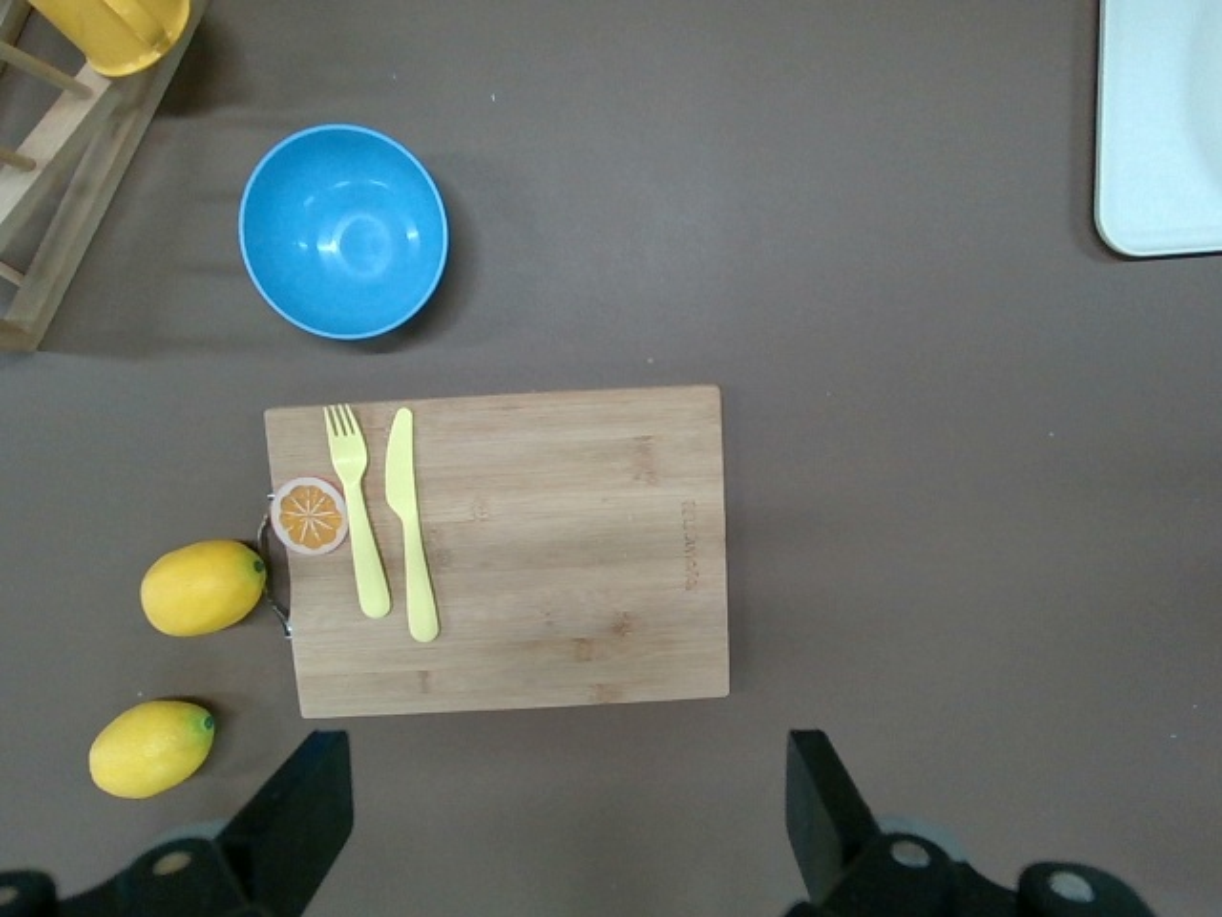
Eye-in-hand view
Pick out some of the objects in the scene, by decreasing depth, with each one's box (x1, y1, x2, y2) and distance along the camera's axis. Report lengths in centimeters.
- wooden cutting board: [265, 386, 729, 718]; 54.8 cm
- orange slice: [269, 478, 348, 556]; 53.9 cm
- yellow knife: [386, 407, 439, 642]; 53.9 cm
- yellow fork: [325, 405, 391, 617]; 53.1 cm
- yellow lemon: [88, 699, 216, 799]; 52.3 cm
- white tray: [1096, 0, 1222, 256]; 51.9 cm
- blue bowl: [239, 124, 449, 340]; 51.5 cm
- yellow lemon: [141, 541, 267, 636]; 50.7 cm
- wooden rack: [0, 0, 208, 352]; 47.5 cm

